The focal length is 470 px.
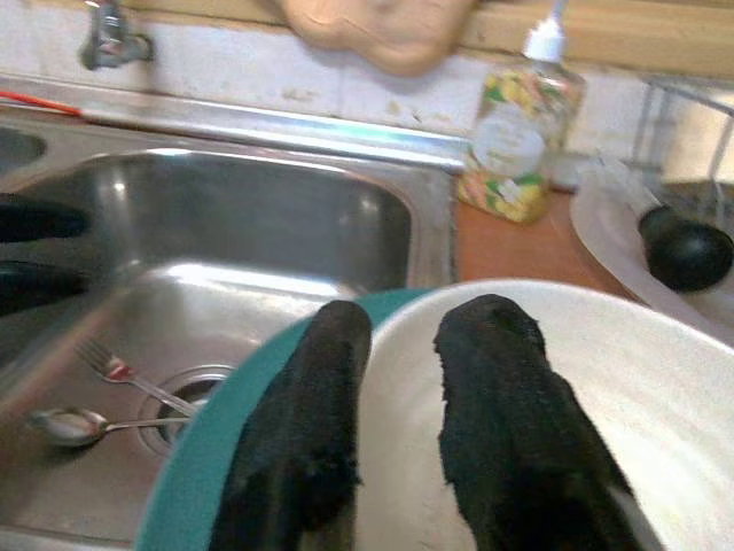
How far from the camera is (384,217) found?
0.431 metres

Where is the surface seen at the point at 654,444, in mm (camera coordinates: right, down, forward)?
(102, 61, 163)

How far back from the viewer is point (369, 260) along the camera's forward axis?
0.461 meters

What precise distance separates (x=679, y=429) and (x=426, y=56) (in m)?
0.399

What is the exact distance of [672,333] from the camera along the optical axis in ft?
0.549

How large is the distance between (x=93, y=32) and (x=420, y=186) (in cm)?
34.8

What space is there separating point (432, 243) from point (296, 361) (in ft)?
0.928

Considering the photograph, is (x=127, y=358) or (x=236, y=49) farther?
(x=236, y=49)

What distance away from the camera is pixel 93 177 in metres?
0.443

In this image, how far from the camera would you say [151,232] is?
1.613ft

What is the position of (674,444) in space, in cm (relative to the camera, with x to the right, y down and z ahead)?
(10.7, 6.0, 16.0)

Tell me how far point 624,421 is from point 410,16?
15.78 inches

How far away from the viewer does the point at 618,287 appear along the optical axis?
32.7 centimetres

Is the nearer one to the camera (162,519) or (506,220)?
(162,519)

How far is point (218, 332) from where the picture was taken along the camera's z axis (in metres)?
0.470

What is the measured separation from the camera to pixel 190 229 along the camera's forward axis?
50.0 centimetres

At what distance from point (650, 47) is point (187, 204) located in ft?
1.575

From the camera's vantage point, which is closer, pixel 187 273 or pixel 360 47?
pixel 360 47

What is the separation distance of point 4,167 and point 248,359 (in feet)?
1.685

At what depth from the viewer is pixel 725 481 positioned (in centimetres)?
14.7

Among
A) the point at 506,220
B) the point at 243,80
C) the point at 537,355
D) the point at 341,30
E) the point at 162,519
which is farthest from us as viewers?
the point at 243,80

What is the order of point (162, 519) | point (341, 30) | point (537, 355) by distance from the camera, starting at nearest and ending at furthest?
point (537, 355) → point (162, 519) → point (341, 30)

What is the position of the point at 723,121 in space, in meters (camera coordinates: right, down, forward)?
(0.279, -0.118, 0.361)
